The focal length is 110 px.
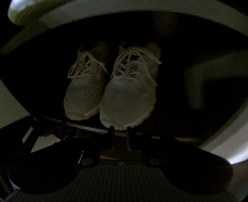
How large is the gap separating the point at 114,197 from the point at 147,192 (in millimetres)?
14

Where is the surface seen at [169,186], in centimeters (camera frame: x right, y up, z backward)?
(2.0, -3.8, -3.7)

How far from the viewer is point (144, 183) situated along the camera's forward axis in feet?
0.14

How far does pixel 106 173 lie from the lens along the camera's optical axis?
48 mm

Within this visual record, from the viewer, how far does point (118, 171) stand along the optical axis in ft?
0.16

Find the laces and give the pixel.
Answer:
(133, 62)

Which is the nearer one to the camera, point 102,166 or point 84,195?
point 84,195

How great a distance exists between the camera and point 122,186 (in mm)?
40

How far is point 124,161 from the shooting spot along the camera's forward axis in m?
0.06

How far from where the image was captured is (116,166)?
0.05 m

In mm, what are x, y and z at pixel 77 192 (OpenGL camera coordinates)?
(-18, -38, -33)

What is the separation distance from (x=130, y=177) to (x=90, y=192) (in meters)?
0.02

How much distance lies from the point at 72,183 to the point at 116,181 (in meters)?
0.02

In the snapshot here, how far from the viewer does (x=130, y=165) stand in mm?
55

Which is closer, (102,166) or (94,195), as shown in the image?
(94,195)

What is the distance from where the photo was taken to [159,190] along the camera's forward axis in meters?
0.04
